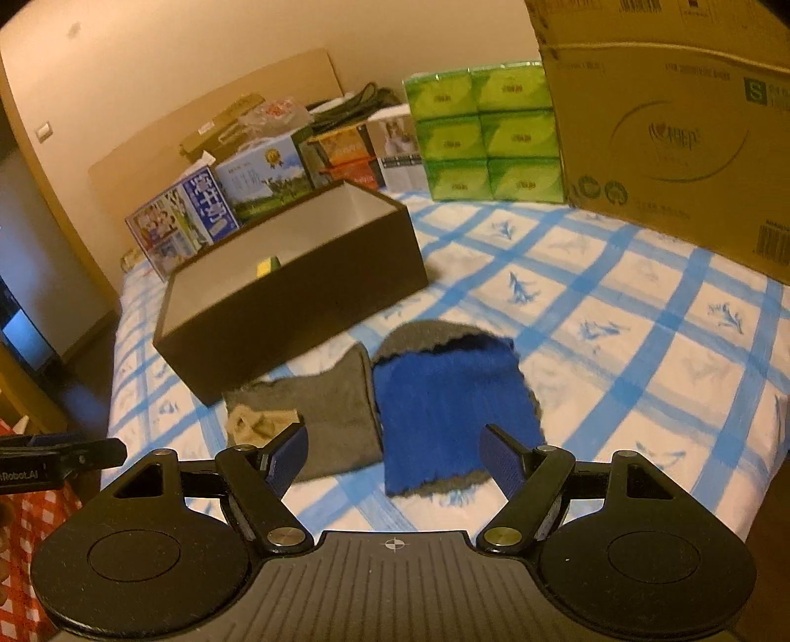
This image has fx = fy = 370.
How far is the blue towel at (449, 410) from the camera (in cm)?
31.8
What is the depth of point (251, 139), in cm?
120.3
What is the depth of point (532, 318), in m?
0.384
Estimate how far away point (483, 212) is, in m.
0.593
